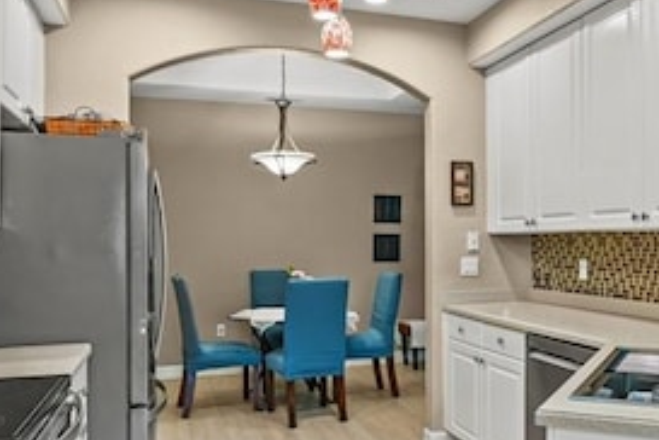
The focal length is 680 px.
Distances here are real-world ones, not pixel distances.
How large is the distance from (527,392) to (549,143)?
1.37 metres

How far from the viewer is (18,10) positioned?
3060mm

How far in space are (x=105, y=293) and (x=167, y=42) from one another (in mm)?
1661

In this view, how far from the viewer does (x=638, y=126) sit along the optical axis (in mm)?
3022

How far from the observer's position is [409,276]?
750 cm

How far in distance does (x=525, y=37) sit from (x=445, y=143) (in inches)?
33.3

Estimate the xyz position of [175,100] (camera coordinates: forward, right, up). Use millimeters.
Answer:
(6809, -1473, 1134)

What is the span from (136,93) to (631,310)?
4997 mm

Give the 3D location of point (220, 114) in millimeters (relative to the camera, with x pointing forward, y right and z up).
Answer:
(6941, -1055, 1020)

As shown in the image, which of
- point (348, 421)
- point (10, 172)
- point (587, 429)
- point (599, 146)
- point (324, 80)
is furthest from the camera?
point (324, 80)

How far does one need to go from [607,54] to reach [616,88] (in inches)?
7.4

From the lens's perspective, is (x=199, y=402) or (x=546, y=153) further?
(x=199, y=402)

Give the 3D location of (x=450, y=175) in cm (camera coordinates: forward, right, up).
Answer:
(433, 79, 27)

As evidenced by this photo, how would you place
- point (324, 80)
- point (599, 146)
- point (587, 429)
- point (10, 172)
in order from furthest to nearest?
point (324, 80) → point (599, 146) → point (10, 172) → point (587, 429)

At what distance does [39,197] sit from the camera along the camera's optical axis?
106 inches

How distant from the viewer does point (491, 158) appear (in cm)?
428

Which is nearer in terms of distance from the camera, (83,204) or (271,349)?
(83,204)

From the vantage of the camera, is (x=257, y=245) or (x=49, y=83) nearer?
(x=49, y=83)

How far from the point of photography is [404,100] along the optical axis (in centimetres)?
709

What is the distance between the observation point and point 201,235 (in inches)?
266

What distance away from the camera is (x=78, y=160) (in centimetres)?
271

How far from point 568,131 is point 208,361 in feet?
9.82

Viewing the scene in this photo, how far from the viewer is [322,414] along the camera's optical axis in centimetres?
502
